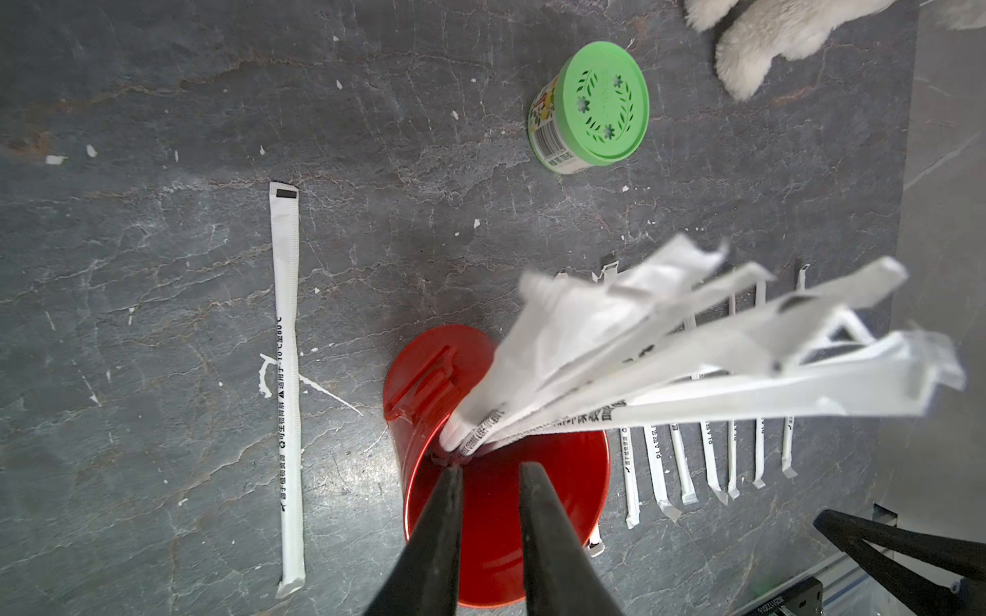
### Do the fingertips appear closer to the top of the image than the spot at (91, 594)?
Yes.

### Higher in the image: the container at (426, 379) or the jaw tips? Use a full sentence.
The container at (426, 379) is higher in the image.

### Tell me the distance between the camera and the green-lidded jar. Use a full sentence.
In camera coordinates, the green-lidded jar has a depth of 0.217 meters.

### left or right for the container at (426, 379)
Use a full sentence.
Aligning the TCP with the container at (426, 379) requires a shift to the left.

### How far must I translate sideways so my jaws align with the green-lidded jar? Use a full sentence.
The lateral shift required before the jaws line up with the green-lidded jar is 0.062 meters to the right.

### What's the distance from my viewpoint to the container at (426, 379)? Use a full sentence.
The container at (426, 379) is at a depth of 0.158 meters.

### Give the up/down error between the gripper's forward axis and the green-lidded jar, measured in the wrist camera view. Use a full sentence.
In the wrist view, the vertical jog that puts the tool tip in line with the green-lidded jar is 0.087 meters up.

